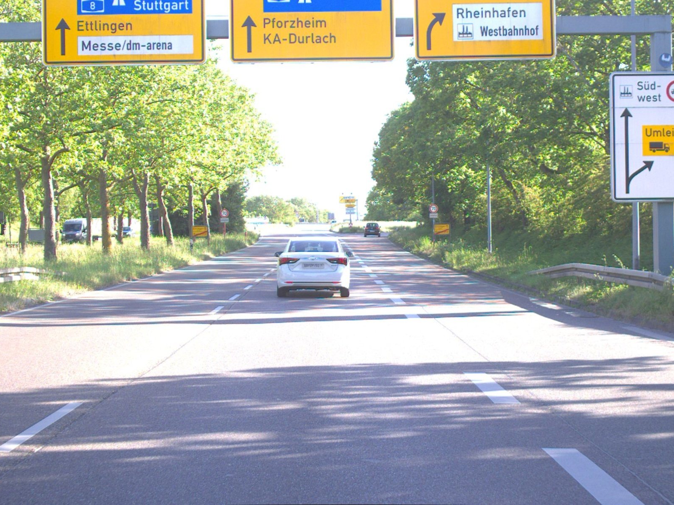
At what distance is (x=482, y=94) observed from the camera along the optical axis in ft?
206

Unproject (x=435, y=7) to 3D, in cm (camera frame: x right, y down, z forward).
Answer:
(208, -517, 3058)

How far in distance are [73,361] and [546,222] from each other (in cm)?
4899

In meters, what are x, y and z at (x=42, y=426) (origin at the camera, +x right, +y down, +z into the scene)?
(-2.37, 1.39, 11.64)

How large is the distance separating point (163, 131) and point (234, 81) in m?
13.4

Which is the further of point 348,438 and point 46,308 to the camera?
point 46,308

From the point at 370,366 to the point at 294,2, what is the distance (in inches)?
581

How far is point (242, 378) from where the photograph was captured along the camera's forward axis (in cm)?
1567

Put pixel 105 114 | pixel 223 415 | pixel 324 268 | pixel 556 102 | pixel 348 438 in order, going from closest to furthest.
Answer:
1. pixel 348 438
2. pixel 223 415
3. pixel 324 268
4. pixel 105 114
5. pixel 556 102

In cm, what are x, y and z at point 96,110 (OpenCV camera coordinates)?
(-891, -522, 5333)

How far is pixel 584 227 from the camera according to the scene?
185 feet

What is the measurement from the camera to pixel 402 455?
10249 millimetres

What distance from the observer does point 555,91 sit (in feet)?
158

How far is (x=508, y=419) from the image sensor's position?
40.5 feet

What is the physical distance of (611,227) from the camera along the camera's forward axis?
2003 inches

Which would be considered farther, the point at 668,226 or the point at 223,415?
the point at 668,226

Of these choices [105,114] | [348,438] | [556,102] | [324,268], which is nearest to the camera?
[348,438]

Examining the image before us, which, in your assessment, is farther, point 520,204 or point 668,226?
point 520,204

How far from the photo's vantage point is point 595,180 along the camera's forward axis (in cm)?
5238

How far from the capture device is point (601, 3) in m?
37.1

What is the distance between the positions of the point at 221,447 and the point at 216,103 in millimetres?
55162

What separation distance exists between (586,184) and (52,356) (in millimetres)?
36507

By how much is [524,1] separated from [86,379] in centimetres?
1786
